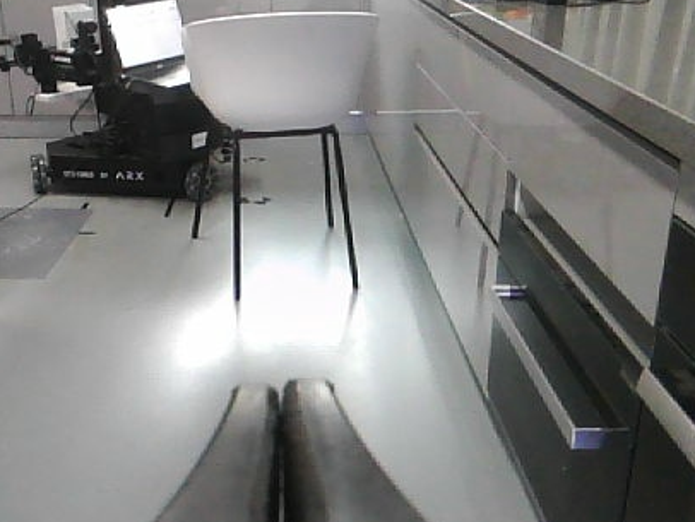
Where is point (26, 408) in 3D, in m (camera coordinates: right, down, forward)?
(-0.700, 0.322, 1.824)

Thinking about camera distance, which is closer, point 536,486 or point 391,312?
point 536,486

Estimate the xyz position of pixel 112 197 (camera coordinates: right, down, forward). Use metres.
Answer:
(-0.898, -0.241, 3.161)

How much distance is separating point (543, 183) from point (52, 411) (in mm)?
1159

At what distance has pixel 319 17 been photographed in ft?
7.092

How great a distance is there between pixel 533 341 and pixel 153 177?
2.126 meters

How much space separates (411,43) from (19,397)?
1477mm

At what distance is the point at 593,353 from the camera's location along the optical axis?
114.6 cm

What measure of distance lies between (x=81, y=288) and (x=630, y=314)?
1.778 meters

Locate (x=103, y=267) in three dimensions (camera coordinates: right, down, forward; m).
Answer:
(-0.748, 0.022, 2.552)

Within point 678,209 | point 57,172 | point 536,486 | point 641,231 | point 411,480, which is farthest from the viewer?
point 57,172

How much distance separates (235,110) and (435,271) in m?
0.710

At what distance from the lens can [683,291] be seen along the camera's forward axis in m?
0.877

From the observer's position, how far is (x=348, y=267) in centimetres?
261.4

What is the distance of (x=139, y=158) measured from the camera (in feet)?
10.302

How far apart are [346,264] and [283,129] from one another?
1.695ft

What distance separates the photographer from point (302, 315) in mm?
2302

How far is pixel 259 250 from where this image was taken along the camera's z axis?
8.898 ft

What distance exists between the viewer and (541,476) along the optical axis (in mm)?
1441

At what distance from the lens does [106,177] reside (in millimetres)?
3174

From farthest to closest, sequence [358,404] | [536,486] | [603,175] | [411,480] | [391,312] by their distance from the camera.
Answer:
[391,312] > [358,404] > [411,480] > [536,486] > [603,175]

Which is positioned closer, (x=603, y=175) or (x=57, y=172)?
(x=603, y=175)

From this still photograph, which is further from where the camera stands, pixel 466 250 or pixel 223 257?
pixel 223 257
